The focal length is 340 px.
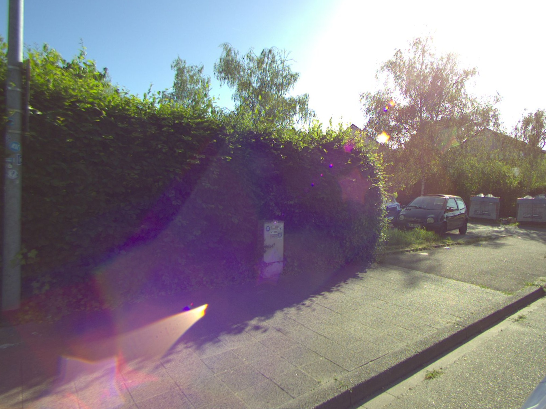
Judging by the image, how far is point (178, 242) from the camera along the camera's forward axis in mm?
4979

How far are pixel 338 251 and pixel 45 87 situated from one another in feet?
16.7

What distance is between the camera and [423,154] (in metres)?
25.3

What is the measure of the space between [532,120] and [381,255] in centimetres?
2094

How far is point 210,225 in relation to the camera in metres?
5.50

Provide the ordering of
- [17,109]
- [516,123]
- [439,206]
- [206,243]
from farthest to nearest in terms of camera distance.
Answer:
[516,123] > [439,206] > [206,243] > [17,109]

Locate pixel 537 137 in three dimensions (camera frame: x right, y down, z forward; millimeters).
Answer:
(17874, -4337, 21923)

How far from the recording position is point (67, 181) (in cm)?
387

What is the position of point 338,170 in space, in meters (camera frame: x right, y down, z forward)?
(1.28, -0.64, 6.58)

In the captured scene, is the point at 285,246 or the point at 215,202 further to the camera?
the point at 285,246

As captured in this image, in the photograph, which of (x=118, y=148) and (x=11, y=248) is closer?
(x=11, y=248)

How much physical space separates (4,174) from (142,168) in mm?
1359

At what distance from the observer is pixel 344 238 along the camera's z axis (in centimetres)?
674

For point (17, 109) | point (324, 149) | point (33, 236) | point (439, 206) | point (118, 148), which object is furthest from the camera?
point (439, 206)

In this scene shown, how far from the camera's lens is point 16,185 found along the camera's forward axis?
347cm

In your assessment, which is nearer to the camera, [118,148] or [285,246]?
[118,148]

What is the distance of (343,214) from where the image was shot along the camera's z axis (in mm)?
6509

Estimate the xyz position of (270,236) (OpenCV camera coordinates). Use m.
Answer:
(-0.04, 0.51, 5.56)

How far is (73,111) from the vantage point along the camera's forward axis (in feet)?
13.3

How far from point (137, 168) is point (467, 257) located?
282 inches

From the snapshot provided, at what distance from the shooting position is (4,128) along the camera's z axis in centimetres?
354

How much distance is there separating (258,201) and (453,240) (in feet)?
23.6

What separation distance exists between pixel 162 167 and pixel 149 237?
38.6 inches
